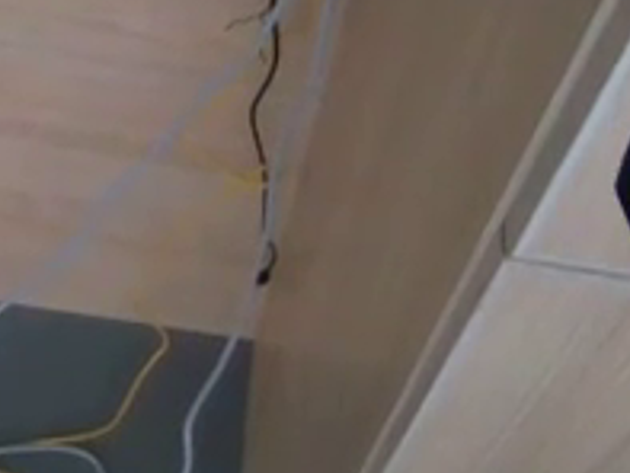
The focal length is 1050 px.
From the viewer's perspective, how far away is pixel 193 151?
0.991 m

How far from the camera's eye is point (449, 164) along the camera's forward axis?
504 mm

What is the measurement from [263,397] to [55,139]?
32.5 cm

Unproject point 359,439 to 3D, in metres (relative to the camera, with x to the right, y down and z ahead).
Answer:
(0.022, 0.114, 0.603)

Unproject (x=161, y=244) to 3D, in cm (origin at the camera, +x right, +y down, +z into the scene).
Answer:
(-16.5, 1.0, 109.6)

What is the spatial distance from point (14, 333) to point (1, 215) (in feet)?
0.538

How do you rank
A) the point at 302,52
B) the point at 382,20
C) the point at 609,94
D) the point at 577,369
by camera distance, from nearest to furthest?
the point at 609,94 → the point at 577,369 → the point at 382,20 → the point at 302,52

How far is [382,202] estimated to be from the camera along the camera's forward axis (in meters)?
0.629

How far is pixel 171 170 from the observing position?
1.012 m

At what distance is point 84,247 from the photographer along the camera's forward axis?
110.5cm

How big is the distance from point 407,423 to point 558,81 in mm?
211

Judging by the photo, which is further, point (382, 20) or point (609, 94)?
point (382, 20)

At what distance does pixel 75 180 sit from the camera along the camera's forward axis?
40.50 inches

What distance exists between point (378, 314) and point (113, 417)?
0.611 m

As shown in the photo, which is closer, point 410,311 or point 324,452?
point 410,311

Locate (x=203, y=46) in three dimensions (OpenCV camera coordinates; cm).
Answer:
(-9.9, -16.4, 89.9)

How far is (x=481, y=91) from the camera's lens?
466 millimetres

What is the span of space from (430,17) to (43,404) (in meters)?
0.728

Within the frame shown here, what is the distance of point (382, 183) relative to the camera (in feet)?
2.082

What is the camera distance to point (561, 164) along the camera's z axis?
0.389 metres

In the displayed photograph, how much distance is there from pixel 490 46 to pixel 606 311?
120 mm

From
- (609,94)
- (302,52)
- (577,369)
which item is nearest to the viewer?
(609,94)
